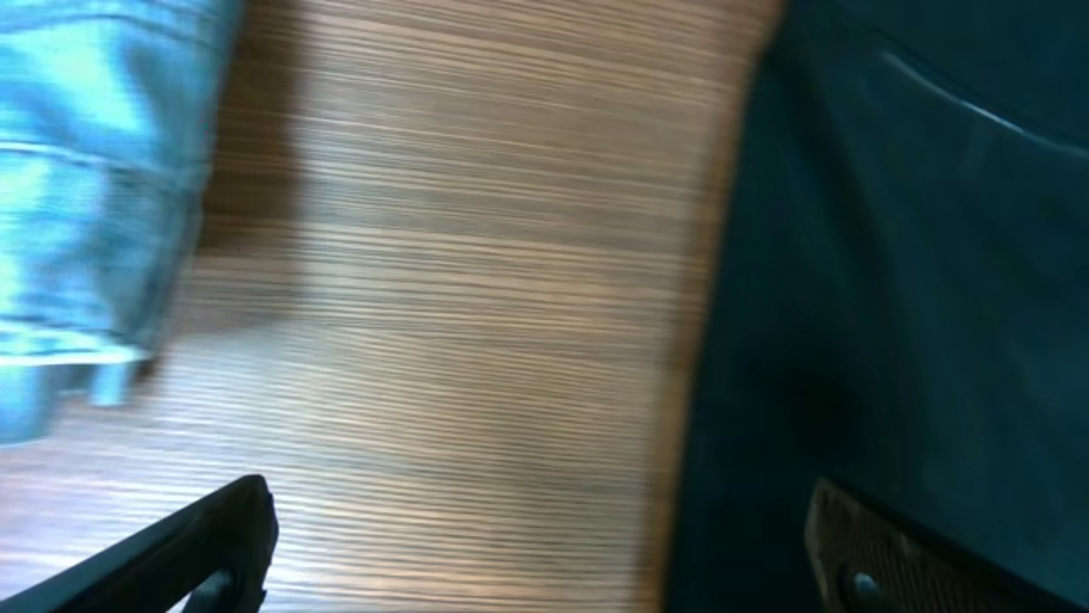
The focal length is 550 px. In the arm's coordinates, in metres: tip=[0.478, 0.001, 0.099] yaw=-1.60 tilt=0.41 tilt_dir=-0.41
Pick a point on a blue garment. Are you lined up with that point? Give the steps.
Blue garment: at (111, 62)
Where the gripper would land: (494, 376)
Offset right in the image ≈ -0.093 m
Offset up in the image ≈ 0.086 m
Image right, in the arm's axes = (cos(yaw), sin(yaw)) = (cos(-1.60), sin(-1.60)) = (-0.029, -1.000)
Image up, in the arm's axes = (-sin(yaw), cos(yaw)) = (1.000, -0.029)
Move = offset right × image right + offset up × image up = -0.093 × (-0.029, -1.000) + 0.086 × (1.000, -0.029) = (0.089, 0.091) m
New position = tip + move = (0.478, 0.001) + (0.089, 0.091) = (0.567, 0.092) m
Length of the move = √(0.089² + 0.091²) = 0.127 m
Lined up (within 0.02 m)? 0.127 ≥ 0.02, so no
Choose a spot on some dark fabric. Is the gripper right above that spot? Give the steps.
Dark fabric: at (894, 373)
Where the gripper would land: (494, 376)
Offset right in the image ≈ 0.169 m
Offset up in the image ≈ -0.003 m
Image right, in the arm's axes = (cos(yaw), sin(yaw)) = (cos(-1.60), sin(-1.60)) = (-0.029, -1.000)
Image up, in the arm's axes = (-sin(yaw), cos(yaw)) = (1.000, -0.029)
Move = offset right × image right + offset up × image up = 0.169 × (-0.029, -1.000) + (-0.003) × (1.000, -0.029) = (-0.008, -0.169) m
New position = tip + move = (0.478, 0.001) + (-0.008, -0.169) = (0.470, -0.168) m
Length of the move = √((-0.008)² + (-0.169)²) = 0.169 m
Lined up (within 0.02 m)? 0.169 ≥ 0.02, so no
